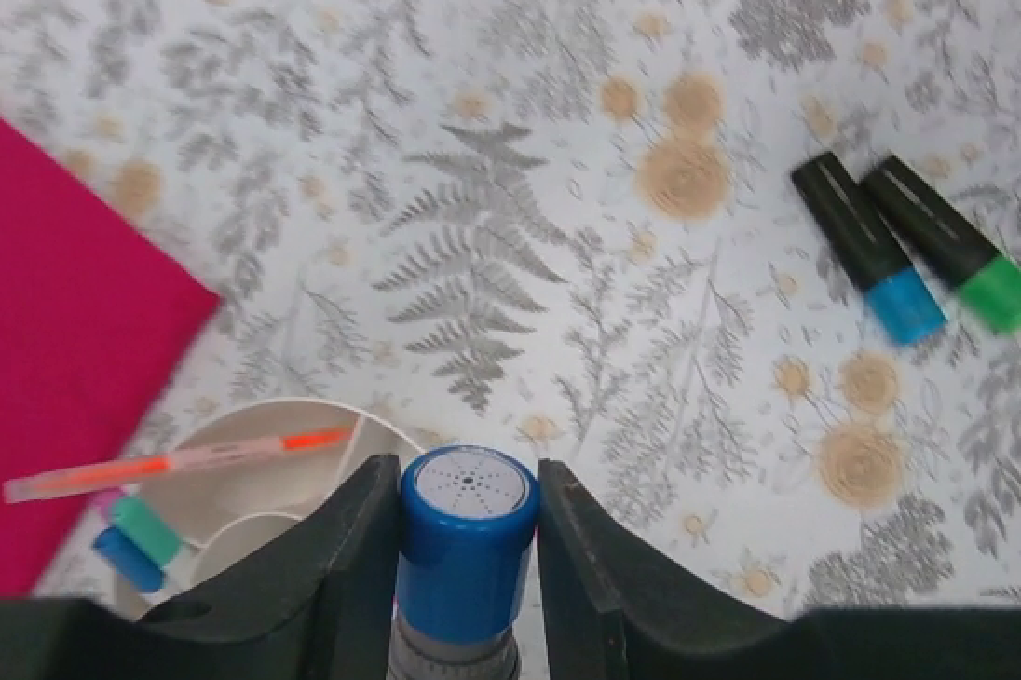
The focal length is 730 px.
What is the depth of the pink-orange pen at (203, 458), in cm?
25.9
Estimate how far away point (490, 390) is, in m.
0.38
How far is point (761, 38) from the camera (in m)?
0.39
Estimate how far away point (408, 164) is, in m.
0.40
